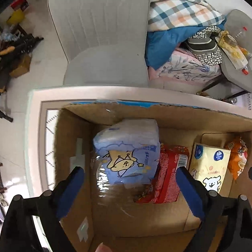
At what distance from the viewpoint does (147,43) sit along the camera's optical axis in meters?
0.561

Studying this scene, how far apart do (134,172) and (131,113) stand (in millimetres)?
79

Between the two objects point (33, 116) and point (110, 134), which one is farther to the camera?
point (33, 116)

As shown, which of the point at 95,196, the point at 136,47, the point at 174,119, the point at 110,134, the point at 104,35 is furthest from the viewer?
the point at 136,47

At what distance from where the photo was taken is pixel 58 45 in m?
0.996

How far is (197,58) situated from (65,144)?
2.711 ft

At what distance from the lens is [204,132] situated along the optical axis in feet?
0.650

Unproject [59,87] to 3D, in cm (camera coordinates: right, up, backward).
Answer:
(-13.6, 8.1, -21.7)

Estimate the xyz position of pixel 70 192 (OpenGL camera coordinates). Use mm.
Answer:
(-43, -50, -78)

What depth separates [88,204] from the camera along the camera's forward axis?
174 mm

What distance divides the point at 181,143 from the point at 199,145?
0.108 ft

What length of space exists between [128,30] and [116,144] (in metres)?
0.508

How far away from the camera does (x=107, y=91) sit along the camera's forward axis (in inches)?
8.34

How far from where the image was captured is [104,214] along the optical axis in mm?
188

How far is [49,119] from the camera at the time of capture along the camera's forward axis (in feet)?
0.697

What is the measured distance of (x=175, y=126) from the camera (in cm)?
17.5

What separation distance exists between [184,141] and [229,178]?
0.163 m

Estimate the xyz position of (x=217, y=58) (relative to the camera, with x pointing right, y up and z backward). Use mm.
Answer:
(579, 444, -536)

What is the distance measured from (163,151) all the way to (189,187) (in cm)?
10.2

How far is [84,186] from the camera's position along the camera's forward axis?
168 mm

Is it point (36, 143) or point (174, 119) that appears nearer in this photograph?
point (174, 119)

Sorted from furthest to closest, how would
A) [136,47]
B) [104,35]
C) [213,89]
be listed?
[213,89], [136,47], [104,35]

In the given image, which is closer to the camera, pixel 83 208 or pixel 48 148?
pixel 83 208
